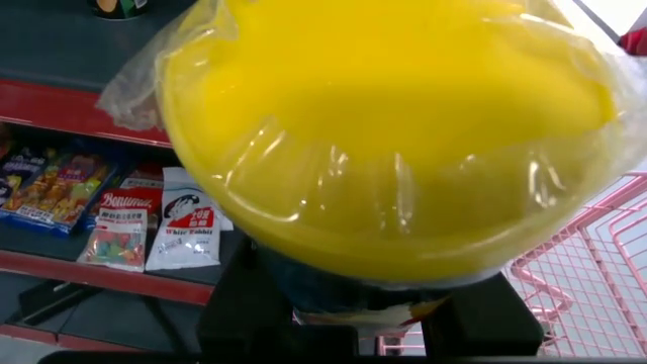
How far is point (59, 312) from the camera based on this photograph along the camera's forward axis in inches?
36.91

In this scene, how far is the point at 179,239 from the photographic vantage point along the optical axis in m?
0.64

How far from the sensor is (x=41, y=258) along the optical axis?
632 millimetres

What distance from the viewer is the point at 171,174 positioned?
0.71 metres

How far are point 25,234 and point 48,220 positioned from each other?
0.06m

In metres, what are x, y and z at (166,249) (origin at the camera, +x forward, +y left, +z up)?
(0.636, 0.297, -0.128)

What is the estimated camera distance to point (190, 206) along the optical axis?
0.67m

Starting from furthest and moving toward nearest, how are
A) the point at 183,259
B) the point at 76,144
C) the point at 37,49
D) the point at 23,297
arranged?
the point at 23,297 → the point at 76,144 → the point at 183,259 → the point at 37,49

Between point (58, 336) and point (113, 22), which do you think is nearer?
point (113, 22)

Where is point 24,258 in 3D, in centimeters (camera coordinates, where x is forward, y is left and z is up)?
(63.6, 56.7, -14.5)

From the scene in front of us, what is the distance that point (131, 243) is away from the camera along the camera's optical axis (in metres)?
0.64

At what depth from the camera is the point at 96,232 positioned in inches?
25.47

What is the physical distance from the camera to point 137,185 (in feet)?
2.34

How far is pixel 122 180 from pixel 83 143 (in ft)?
0.52

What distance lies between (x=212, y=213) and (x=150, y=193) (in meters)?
0.14

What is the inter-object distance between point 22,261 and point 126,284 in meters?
0.21

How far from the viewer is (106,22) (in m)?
0.40

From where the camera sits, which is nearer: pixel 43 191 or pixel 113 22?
pixel 113 22

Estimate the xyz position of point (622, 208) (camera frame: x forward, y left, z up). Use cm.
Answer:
(66.4, -60.5, -5.2)

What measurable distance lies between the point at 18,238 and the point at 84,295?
0.40 m

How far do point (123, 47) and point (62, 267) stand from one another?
0.50 metres

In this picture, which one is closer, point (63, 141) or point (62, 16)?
point (62, 16)

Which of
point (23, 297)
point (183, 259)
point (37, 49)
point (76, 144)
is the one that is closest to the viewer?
point (37, 49)
